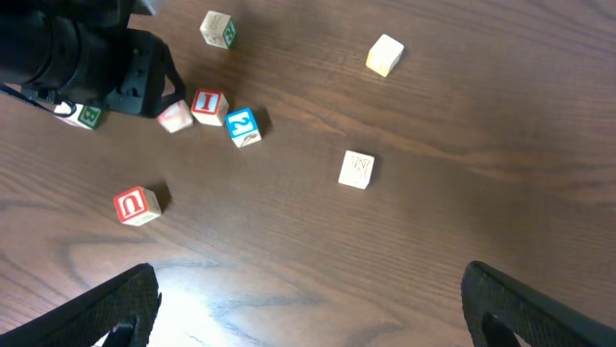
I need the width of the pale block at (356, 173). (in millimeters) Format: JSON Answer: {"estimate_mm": 30}
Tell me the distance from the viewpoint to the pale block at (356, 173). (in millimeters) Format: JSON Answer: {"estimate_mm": 324}
